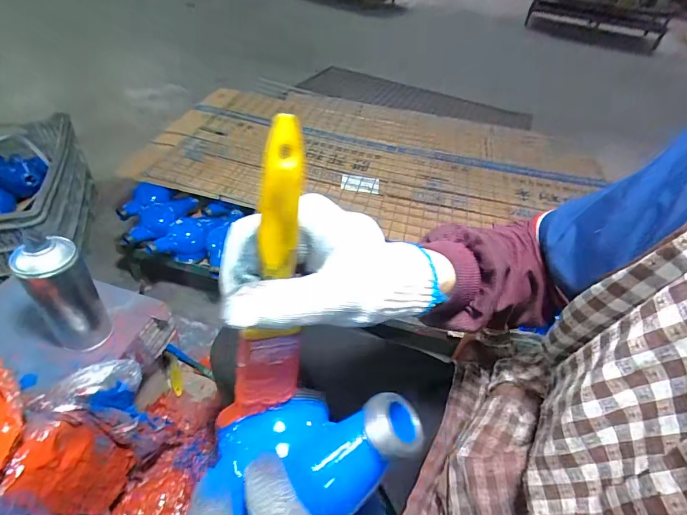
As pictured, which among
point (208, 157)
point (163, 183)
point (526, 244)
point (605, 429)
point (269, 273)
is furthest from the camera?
point (208, 157)

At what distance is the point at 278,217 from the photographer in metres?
0.173

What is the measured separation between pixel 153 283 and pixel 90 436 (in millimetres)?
521

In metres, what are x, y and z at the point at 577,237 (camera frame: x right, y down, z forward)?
(0.189, -0.017, 0.302)

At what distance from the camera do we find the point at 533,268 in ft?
1.078

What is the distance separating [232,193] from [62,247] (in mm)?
497

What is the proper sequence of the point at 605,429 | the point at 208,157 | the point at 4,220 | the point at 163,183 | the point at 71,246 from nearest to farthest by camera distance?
the point at 605,429 < the point at 71,246 < the point at 4,220 < the point at 163,183 < the point at 208,157

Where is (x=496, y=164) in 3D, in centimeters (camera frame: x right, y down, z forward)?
(48.8, -29.6, 119.4)

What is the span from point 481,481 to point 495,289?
6.68 inches

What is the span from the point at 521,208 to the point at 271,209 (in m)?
0.990

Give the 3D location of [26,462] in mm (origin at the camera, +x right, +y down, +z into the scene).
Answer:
(-345, 223, 407)

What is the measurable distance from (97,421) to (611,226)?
603mm

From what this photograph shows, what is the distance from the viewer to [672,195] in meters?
0.235

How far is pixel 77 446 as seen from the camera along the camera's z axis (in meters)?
0.460

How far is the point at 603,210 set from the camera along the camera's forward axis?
29.1cm

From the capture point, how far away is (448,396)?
0.415 metres

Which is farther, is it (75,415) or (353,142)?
(353,142)

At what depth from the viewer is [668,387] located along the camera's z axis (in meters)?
0.202

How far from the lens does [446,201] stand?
1.014 meters

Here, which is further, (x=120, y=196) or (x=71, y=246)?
(x=120, y=196)

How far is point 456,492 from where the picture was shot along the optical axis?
1.095ft

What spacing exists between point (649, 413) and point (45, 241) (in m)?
0.561

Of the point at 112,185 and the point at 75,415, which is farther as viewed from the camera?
the point at 112,185
